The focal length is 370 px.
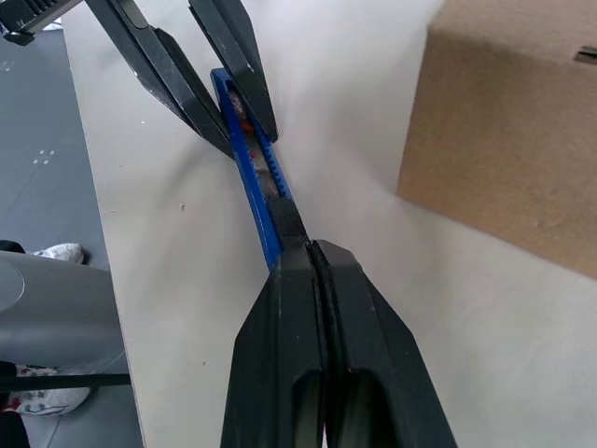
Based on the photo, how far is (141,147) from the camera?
168 mm

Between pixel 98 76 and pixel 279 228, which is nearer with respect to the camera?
pixel 279 228

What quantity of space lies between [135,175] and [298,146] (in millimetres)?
72

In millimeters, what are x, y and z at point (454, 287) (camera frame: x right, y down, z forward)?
(51, 21, 114)

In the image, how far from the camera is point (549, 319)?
0.348 feet

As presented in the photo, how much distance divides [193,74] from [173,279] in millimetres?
74

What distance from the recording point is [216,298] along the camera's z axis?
127mm

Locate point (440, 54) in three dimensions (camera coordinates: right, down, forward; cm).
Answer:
(3.0, -3.4, 7.4)

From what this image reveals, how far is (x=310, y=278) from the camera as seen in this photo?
0.072 metres

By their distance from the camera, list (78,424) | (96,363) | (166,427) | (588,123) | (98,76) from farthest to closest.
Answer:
(78,424) > (96,363) > (98,76) > (166,427) > (588,123)

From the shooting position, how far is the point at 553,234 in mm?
103

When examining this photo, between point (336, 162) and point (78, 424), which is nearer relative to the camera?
point (336, 162)

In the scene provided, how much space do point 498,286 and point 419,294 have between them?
24mm

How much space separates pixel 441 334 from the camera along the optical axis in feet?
0.355

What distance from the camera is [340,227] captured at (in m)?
0.130

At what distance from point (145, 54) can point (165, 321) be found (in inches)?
3.57

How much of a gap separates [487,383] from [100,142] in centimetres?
18.4

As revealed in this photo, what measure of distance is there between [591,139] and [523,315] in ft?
0.191

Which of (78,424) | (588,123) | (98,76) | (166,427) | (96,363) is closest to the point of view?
(588,123)

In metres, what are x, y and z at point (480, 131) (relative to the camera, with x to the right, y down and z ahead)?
(0.044, -0.021, 0.085)

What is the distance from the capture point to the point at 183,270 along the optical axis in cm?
13.5

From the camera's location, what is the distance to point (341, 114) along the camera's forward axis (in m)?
0.156
